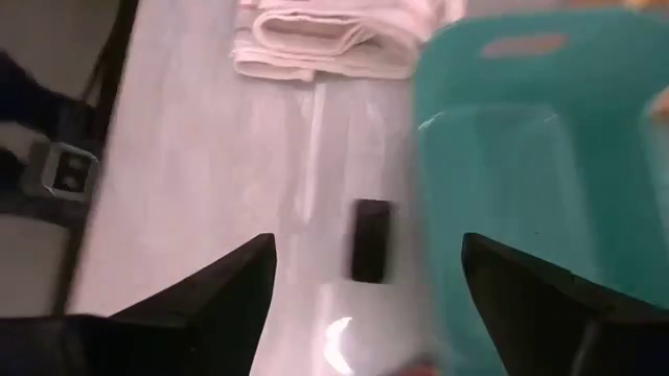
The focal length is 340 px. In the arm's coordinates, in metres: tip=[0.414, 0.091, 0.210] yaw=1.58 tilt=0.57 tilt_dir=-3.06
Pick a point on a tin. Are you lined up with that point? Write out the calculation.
Tin: at (369, 240)
Spot straight below the gripper: (362, 253)
Error right in the picture ≈ 0.006 m
Error up in the picture ≈ 0.013 m
Picture right, in the arm's axes = (cos(yaw), sin(yaw)) = (cos(1.58), sin(1.58)) = (-0.009, 1.000)
Picture up, in the arm's axes = (-sin(yaw), cos(yaw)) = (-1.000, -0.009)
Move = error right * picture right + error up * picture up = 0.006 * (-0.009, 1.000) + 0.013 * (-1.000, -0.009) = (-0.013, 0.006) m
New position = tip + move = (0.414, 0.091) + (-0.013, 0.006) = (0.401, 0.097) m
Distance to move = sqrt((-0.013)^2 + 0.006^2) = 0.014 m
Lined up (within 0.02 m)? 0.014 < 0.02, so yes
